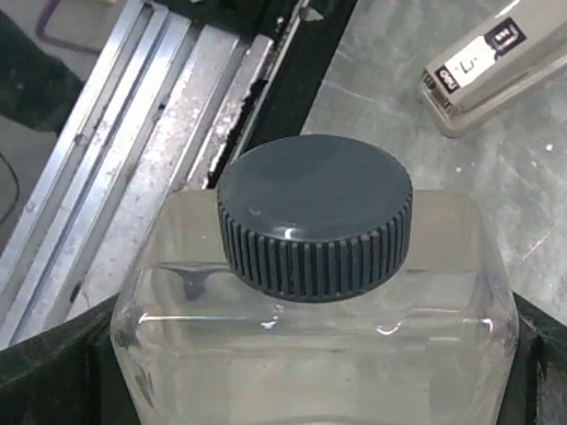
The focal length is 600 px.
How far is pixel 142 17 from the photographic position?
33.7cm

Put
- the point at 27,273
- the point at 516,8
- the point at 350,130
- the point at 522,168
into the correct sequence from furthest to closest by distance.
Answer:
the point at 27,273
the point at 350,130
the point at 522,168
the point at 516,8

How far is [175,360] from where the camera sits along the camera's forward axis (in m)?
0.102

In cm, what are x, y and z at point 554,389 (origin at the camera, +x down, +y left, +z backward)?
(2.7, -4.1, -8.5)

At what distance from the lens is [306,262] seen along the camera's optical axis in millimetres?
95

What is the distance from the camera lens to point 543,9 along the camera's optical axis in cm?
24.2

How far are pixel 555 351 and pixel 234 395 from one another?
0.054m

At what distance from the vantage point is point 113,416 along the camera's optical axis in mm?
112

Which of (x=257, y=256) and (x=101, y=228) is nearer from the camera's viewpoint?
(x=257, y=256)

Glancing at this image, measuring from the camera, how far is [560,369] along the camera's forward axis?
8.3 centimetres

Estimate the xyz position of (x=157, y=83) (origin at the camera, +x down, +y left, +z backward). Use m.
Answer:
(-0.069, 0.067, -0.327)

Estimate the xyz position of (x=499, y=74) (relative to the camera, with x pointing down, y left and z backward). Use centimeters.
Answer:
(-6.1, -9.5, -25.3)

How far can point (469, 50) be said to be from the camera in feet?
0.832

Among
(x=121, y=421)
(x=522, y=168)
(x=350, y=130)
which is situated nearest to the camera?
(x=121, y=421)

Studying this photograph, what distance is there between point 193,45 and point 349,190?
24.9 centimetres

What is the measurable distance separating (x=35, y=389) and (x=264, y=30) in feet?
0.859

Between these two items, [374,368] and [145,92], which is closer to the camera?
[374,368]

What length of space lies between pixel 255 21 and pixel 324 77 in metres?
0.047

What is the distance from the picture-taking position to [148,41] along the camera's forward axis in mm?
333

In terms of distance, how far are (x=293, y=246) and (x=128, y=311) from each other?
3.2 cm

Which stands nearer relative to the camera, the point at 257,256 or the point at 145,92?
the point at 257,256

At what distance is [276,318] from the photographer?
0.099 meters

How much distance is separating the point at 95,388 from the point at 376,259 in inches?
2.07
